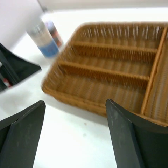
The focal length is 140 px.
- gripper advance needed to reach the blue-labelled jar at [42, 40]: 30.2 centimetres
- required lateral move for the blue-labelled jar at [42, 40]: left
